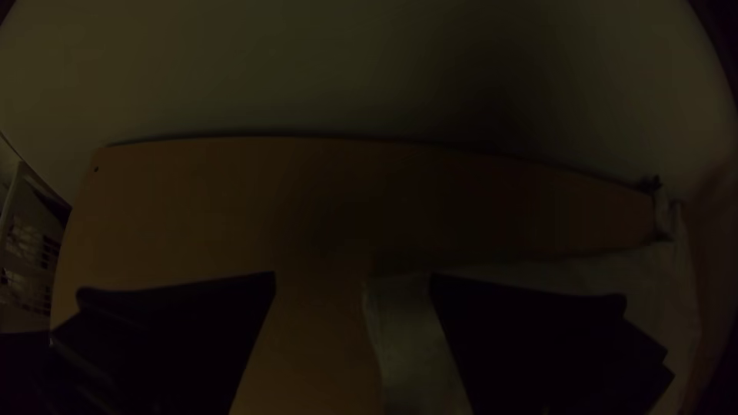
The depth gap between the point at column 267, row 245 and the farther point at column 413, row 167 is 1.1 inches.
Of the point at column 336, row 46 and the point at column 338, row 360, the one farther from the camera is the point at column 336, row 46.
Comparing the point at column 285, row 339 with the point at column 424, row 193, the nearer to the camera is the point at column 285, row 339.
From the point at column 424, row 193 to the point at column 338, row 360 it is 4.5 inches.
From where the picture was taken, the point at column 277, row 270 is about 5.7 inches away.
The point at column 285, row 339 and the point at column 336, row 46 sit about 6.9 inches from each other.
The estimated distance from the point at column 277, row 270 to the point at column 267, row 245 is 0.7 inches.
